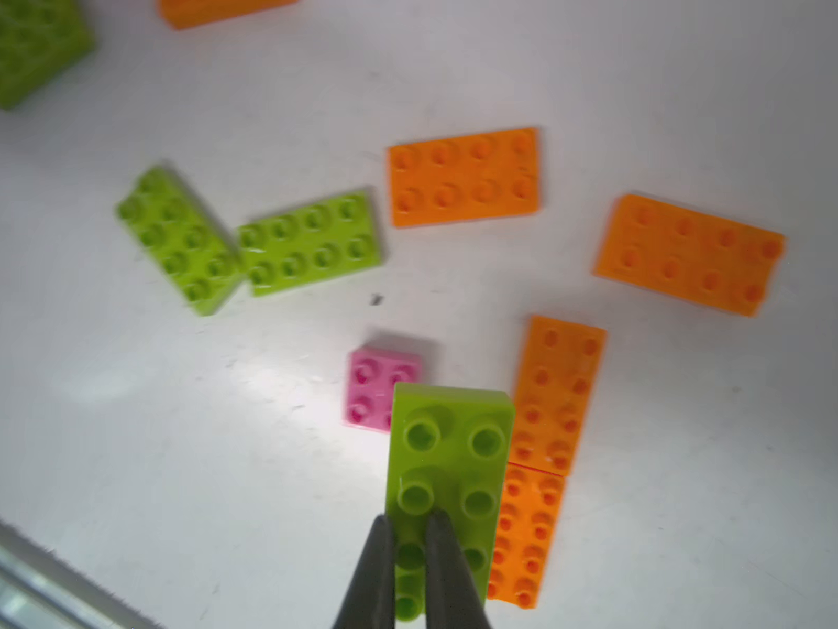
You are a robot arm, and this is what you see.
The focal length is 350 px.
> In Hebrew reading order, which of the lime green brick at (316, 243) or the orange brick at (696, 256) would be read first?
the orange brick
> If the robot grabbed at the view's centre and missed the orange brick at (696, 256), on which side of the orange brick at (696, 256) did that attempt land, right or left?
left
